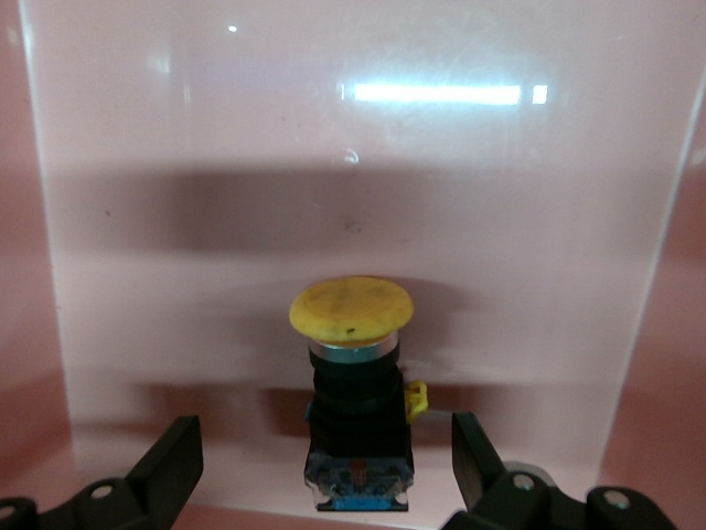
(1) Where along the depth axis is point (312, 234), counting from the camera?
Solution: Roughly 15 centimetres.
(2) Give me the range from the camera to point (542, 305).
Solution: Roughly 15 centimetres.
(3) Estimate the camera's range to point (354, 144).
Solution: Roughly 14 centimetres.
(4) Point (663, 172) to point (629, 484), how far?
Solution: Roughly 10 centimetres.
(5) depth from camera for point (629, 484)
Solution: Roughly 14 centimetres.
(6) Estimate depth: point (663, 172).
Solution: Roughly 13 centimetres.
